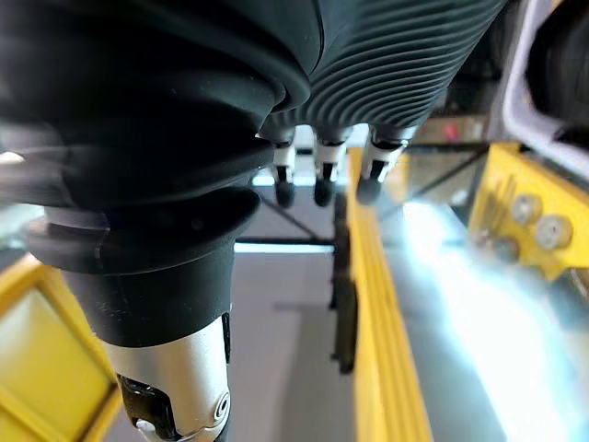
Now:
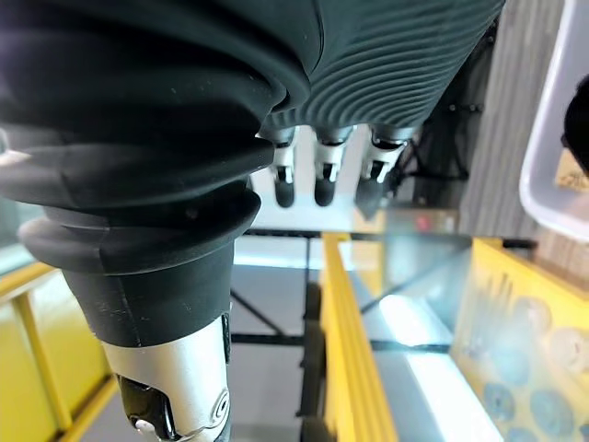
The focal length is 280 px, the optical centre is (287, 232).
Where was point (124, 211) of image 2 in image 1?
on the gripper
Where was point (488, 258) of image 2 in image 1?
[501, 162]
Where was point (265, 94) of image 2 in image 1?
on the gripper
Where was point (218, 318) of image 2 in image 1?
on the gripper
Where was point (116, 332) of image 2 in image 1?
on the gripper
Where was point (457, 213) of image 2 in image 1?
[487, 117]
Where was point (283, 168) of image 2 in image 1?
on the gripper
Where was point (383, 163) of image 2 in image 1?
on the gripper
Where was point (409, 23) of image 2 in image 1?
on the gripper
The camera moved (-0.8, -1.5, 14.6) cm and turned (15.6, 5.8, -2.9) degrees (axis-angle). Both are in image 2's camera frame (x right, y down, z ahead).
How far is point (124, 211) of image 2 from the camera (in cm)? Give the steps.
Match in image 1: it moves with the camera, so can't triangulate
Estimated depth ≈ 5.5 cm
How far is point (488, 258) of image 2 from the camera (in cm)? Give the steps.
Match in image 1: (501, 162)
Lens distortion: small
Corrected for the turn = (501, 162) rotated by (-15.6, -5.8, 2.9) degrees = (456, 251)
Disparity in x = 456 − 488 = -32 px
Pixels from centre = 456 − 287 = 169 px
Depth = (focal length × move right − pixels from centre × move ahead) / disparity = (280 × (-0.8) − 169 × 14.6) / (-32) = (-224 − 2467.4) / (-32) = -2691.4 / (-32) = 84.1 cm
